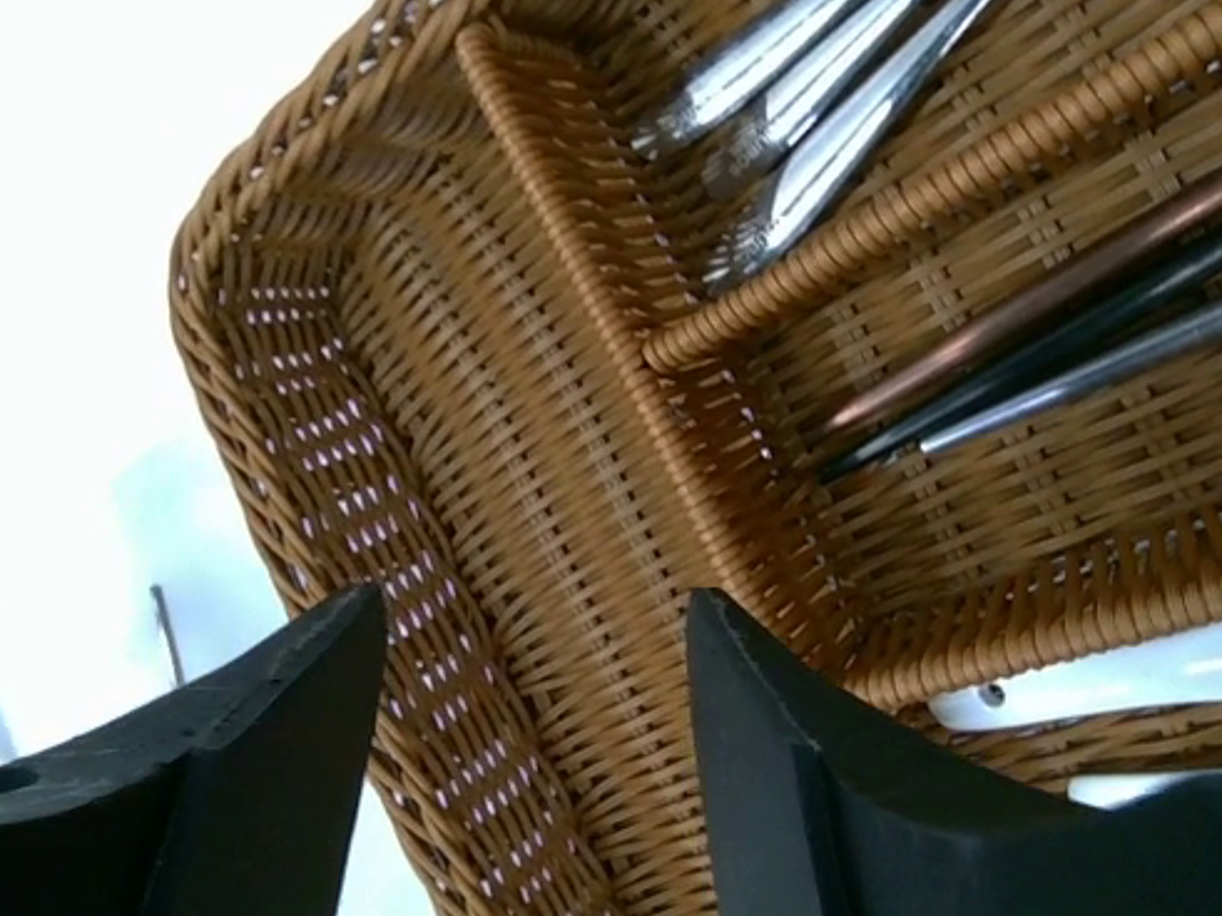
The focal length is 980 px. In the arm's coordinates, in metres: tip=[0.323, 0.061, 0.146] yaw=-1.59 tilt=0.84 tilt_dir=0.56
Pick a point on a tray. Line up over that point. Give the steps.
Tray: at (227, 265)
Going straight down, the gripper lands at: (730, 509)
Gap right in the picture: about -0.149 m
Gap up in the picture: about 0.054 m
Picture right, in the arm's axes = (cos(yaw), sin(yaw)) = (cos(-1.59), sin(-1.59)) = (-0.019, -1.000)
Picture up, in the arm's axes = (-sin(yaw), cos(yaw)) = (1.000, -0.019)
Move = gap right * picture right + gap up * picture up = -0.149 * (-0.019, -1.000) + 0.054 * (1.000, -0.019) = (0.057, 0.148) m
New position = tip + move = (0.323, 0.061) + (0.057, 0.148) = (0.380, 0.209) m
Length of the move = sqrt(0.057^2 + 0.148^2) = 0.159 m
Lined up before moving (within 0.02 m)? 0.159 >= 0.02, so no
